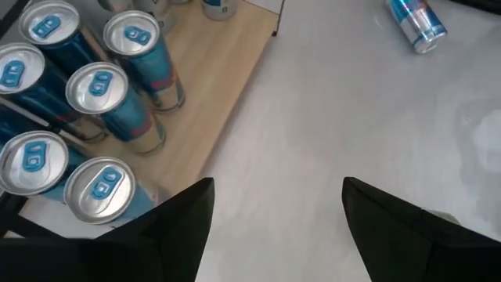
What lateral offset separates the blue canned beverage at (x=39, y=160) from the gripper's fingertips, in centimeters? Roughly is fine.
Something like 17cm to the left.
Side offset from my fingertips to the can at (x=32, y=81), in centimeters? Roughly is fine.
Just about 20cm to the left.
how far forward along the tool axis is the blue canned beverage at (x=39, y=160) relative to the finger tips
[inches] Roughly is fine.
Roughly 3in.
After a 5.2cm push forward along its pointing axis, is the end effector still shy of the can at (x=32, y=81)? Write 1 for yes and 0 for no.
1
